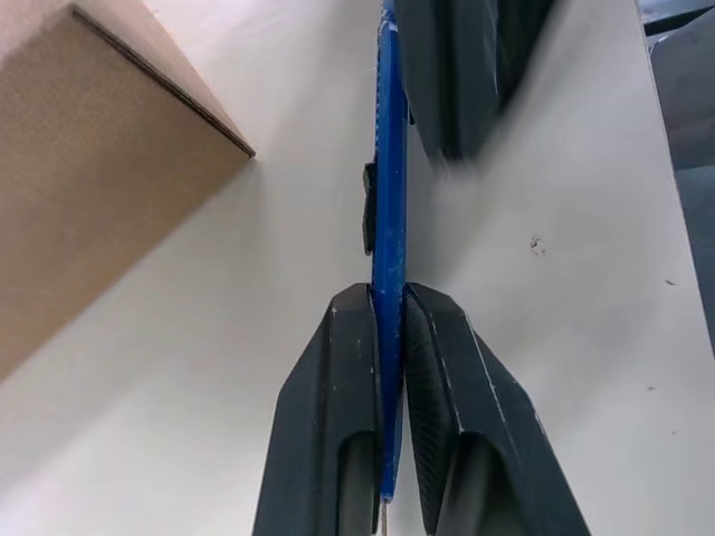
The range from the camera to the blue cutter at [389, 190] is 98 mm.
The range from the camera to the point at [511, 85] is 73 mm.
The range from the camera to the point at [385, 131] is 101 mm.
The range from the camera to the point at [295, 280] is 124 mm.
The range from the camera to the point at [650, 87] is 111 mm.
The range from the camera to the point at [31, 359] is 153 mm.
The photo places the point at [149, 78] at a depth of 74 mm.
